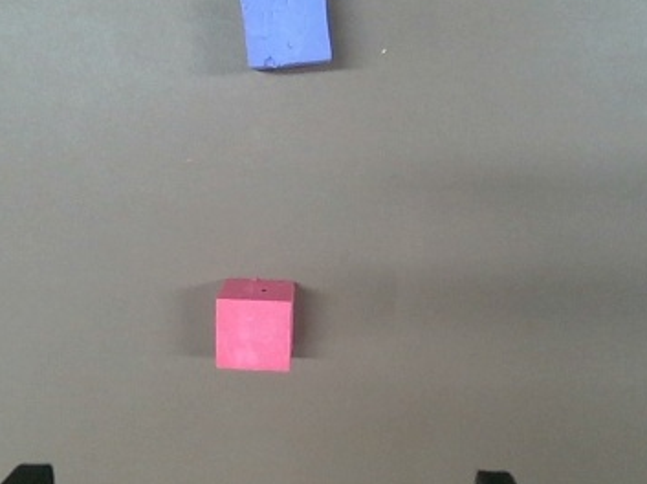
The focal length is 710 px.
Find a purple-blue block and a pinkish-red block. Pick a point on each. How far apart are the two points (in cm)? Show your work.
Purple-blue block: at (286, 15), depth ≈ 51.6 cm
Pinkish-red block: at (253, 308), depth ≈ 56.4 cm
Gap across the image ≈ 21.9 cm
Depth gap = 56.4 - 51.6 = 4.8 cm
Straight-line distance = √(gap across the image² + depth gap²) = √(21.9² + 4.8²) = 22.4 cm
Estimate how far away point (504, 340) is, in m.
0.624
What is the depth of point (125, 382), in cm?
63.8
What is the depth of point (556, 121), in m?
0.585
